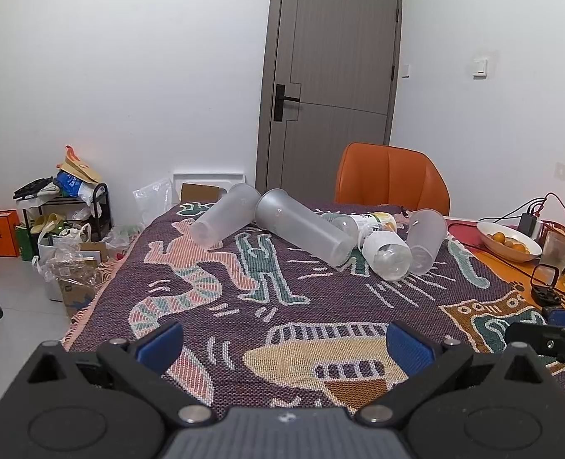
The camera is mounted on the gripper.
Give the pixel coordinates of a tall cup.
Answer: (x=304, y=234)
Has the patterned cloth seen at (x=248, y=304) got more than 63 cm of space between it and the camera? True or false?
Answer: False.
